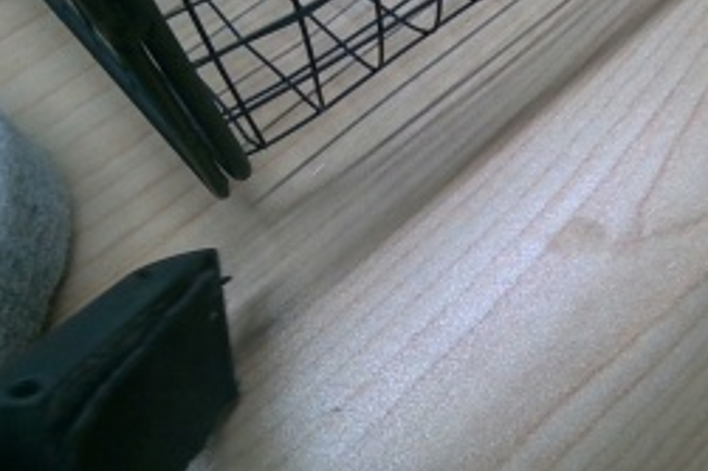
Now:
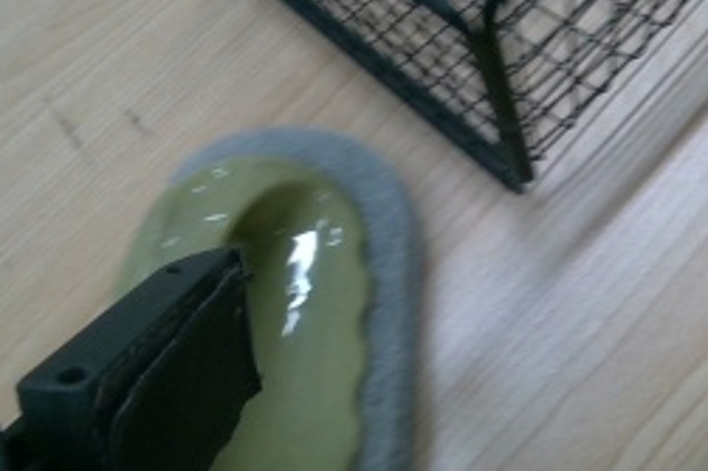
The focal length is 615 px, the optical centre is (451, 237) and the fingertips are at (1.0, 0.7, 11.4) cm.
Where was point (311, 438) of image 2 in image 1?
out of view
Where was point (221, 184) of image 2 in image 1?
out of view
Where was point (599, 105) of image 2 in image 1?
[379, 93]
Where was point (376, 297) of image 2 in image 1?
out of view
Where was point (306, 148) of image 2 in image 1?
out of view
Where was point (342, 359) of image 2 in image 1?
out of view
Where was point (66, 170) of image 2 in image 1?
out of view
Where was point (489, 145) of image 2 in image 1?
[176, 110]
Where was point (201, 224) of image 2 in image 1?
out of view
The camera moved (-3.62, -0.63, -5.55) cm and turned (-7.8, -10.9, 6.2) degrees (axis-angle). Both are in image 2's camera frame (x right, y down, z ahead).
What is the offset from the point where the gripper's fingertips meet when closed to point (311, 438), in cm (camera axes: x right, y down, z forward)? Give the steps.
Match in image 1: out of view, so can't triangulate
Depth ≈ 13.4 cm
Right of the camera = (x − centre x) × depth / focal length = (311 − 451) × 13.4 / 615 = -3.1 cm
Down from the camera = (y − centre y) × depth / focal length = (438 − 237) × 13.4 / 615 = 4.4 cm
From the fingertips = (right, down, depth) − fingertips = (-3.1, 4.4, 13.4) − (1.0, 0.7, 11.4) = (-4.1, 3.7, 2.0) cm
If I closed now, would that point be between the fingertips? no
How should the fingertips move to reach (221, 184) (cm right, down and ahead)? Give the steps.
Match in image 1: out of view, so can't triangulate
Depth ≈ 15.0 cm
Right of the camera = (x − centre x) × depth / focal length = (221 − 451) × 15.0 / 615 = -5.6 cm
Down from the camera = (y − centre y) × depth / focal length = (184 − 237) × 15.0 / 615 = -1.3 cm
From the fingertips = (right, down, depth) − fingertips = (-5.6, -1.3, 15.0) − (1.0, 0.7, 11.4) = (-6.6, -2.0, 3.6) cm
If I closed now, would that point be between the fingertips? no
